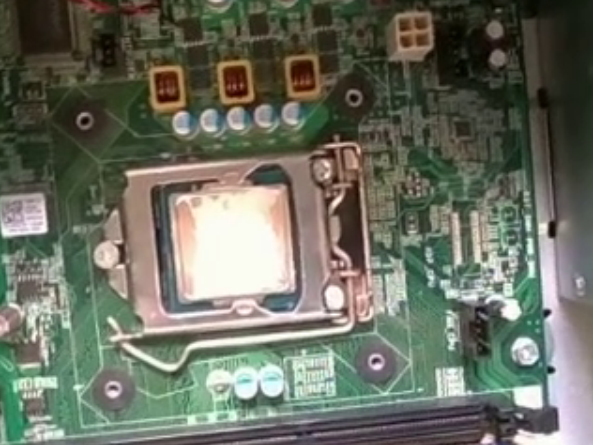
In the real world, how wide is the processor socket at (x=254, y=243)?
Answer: Maybe 4.7 cm.
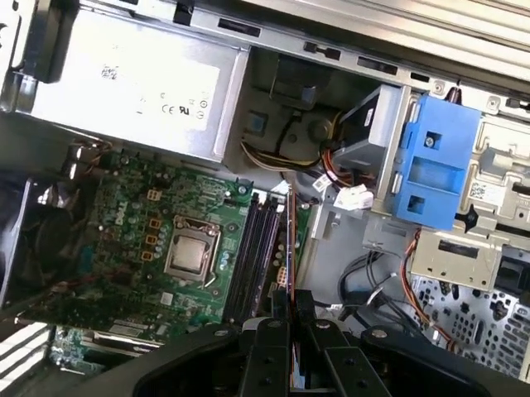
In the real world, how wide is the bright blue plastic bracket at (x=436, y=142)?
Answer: Maybe 4.1 cm.
